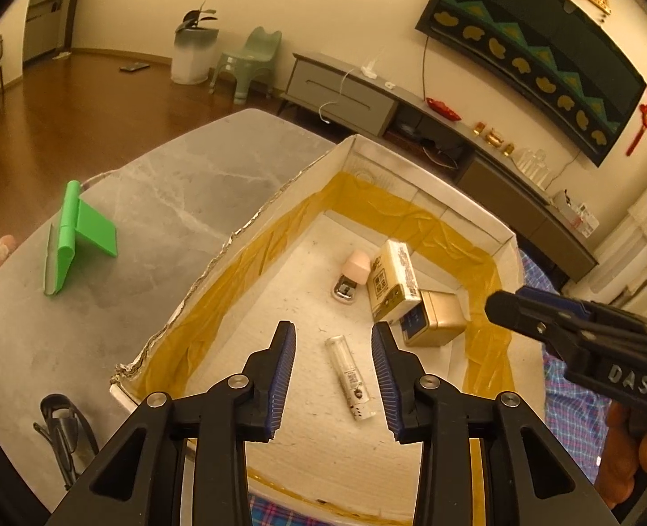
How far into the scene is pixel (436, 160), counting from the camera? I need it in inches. 54.0 in
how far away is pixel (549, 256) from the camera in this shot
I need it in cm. 130.9 cm
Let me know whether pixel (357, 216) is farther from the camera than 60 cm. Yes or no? No
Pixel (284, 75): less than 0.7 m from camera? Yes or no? No
